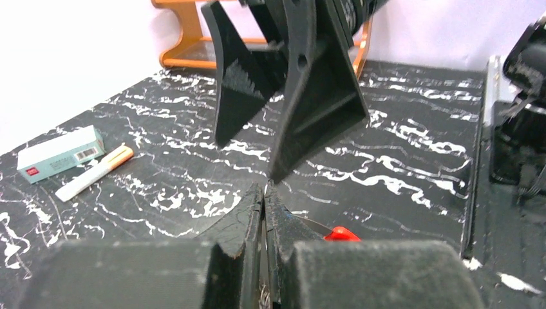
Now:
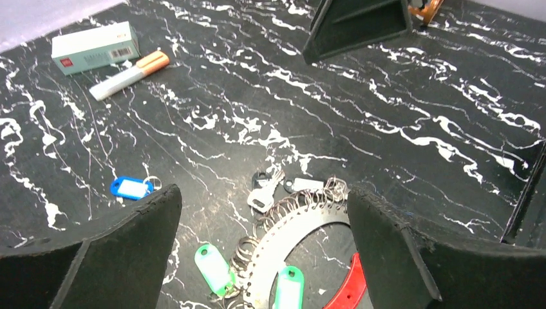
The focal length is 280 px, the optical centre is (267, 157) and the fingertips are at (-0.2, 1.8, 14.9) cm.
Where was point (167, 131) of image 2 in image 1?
[135, 217]
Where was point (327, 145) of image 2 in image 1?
[287, 202]
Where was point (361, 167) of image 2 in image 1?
[322, 215]
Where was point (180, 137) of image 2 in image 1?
[148, 221]
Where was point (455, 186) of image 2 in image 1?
[408, 215]
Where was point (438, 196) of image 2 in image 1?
[396, 227]
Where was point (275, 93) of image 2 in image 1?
[234, 163]
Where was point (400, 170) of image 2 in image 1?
[357, 210]
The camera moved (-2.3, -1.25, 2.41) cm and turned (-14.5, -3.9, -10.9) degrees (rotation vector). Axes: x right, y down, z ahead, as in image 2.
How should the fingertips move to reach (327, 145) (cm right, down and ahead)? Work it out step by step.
Same point in image 1: (287, 202)
Lens distortion: small
Corrected for the turn = (287, 202) rotated by (14.5, 3.9, 10.9) degrees = (304, 136)
Disparity in x = 304 - 327 = -23 px
Pixels from centre = 304 - 267 = 37 px
Depth = (focal length * move right - pixels from centre * move ahead) / disparity = (280 * (-2.3) - 37 * 2.41) / (-23) = (-644 - 89.17) / (-23) = -733.17 / (-23) = 31.9 cm
Right of the camera = (x - centre x) * depth / focal length = (327 - 267) * 31.9 / 280 = 6.8 cm
Down from the camera = (y - centre y) * depth / focal length = (145 - 157) * 31.9 / 280 = -1.4 cm
From the fingertips = (right, down, depth) - fingertips = (6.8, -1.4, 31.9) - (-0.2, 1.8, 14.9) = (7.0, -3.2, 17.0) cm
Between the fingers? no
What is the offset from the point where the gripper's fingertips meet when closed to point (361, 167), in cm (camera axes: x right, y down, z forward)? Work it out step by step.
Same point in image 1: (322, 215)
Lens distortion: small
Corrected for the turn = (322, 215) rotated by (14.5, 3.9, 10.9) degrees = (335, 155)
Disparity in x = 335 - 361 = -26 px
Pixels from centre = 335 - 267 = 68 px
Depth = (focal length * move right - pixels from centre * move ahead) / disparity = (280 * (-2.3) - 68 * 2.41) / (-26) = (-644 - 163.88) / (-26) = -807.88 / (-26) = 31.1 cm
Right of the camera = (x - centre x) * depth / focal length = (361 - 267) * 31.1 / 280 = 10.4 cm
Down from the camera = (y - centre y) * depth / focal length = (167 - 157) * 31.1 / 280 = 1.1 cm
From the fingertips = (right, down, depth) - fingertips = (10.4, 1.1, 31.1) - (-0.2, 1.8, 14.9) = (10.6, -0.7, 16.2) cm
Between the fingers? no
